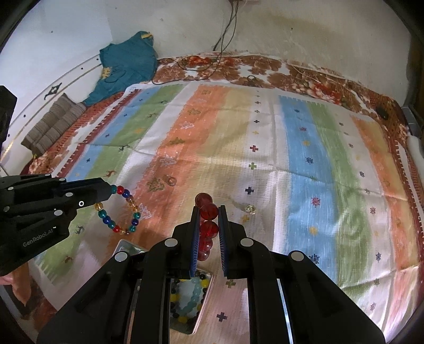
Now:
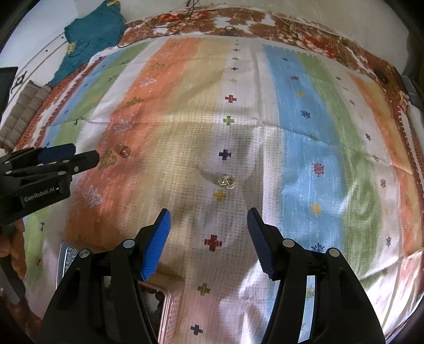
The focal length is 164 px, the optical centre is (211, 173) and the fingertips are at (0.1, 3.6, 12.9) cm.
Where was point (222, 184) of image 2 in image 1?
[247, 210]
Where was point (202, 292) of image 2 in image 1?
[229, 285]
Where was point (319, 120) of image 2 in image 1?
[320, 164]
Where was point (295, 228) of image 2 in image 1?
[297, 243]
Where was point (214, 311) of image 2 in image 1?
[237, 300]
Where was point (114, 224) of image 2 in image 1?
[160, 234]
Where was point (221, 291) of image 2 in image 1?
[244, 284]
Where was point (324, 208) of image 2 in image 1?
[319, 230]
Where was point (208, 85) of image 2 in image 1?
[237, 136]
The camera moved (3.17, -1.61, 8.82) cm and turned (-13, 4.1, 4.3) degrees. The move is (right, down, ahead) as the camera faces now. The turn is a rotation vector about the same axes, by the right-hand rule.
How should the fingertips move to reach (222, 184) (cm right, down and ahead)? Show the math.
In image 1: (247, 210)
Lens distortion: too large to triangulate
Depth ≈ 20.4 cm
Right of the camera = (x - centre x) · depth / focal length = (222 - 211) · 20.4 / 164 = 1.4 cm
Down from the camera = (y - centre y) · depth / focal length = (184 - 173) · 20.4 / 164 = 1.4 cm
From the fingertips = (right, down, depth) - fingertips = (1.4, 1.4, 20.4) - (0.1, 3.6, 12.9) = (1.3, -2.2, 7.5) cm
Between the fingers? no
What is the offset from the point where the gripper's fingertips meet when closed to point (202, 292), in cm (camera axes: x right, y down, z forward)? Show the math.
In image 1: (229, 285)
Lens distortion: noticeable, but triangulation still works here
Corrected for the turn = (229, 285) rotated by (13, -4.1, -4.3) degrees = (222, 236)
Parallax in y = 236 - 292 = -56 px
Pixels from centre = 236 - 173 = 63 px
Depth = (focal length · move down - pixels from centre · move ahead) / parallax = (164 · (-1.61) - 63 · 8.82) / (-56) = (-264.04 - 555.66) / (-56) = -819.7 / (-56) = 14.6 cm
Right of the camera ≈ -1.0 cm
Down from the camera ≈ 13.2 cm
From the fingertips = (right, down, depth) - fingertips = (-1.0, 13.2, 14.6) - (0.1, 3.6, 12.9) = (-1.1, 9.6, 1.7) cm
Between the fingers? no
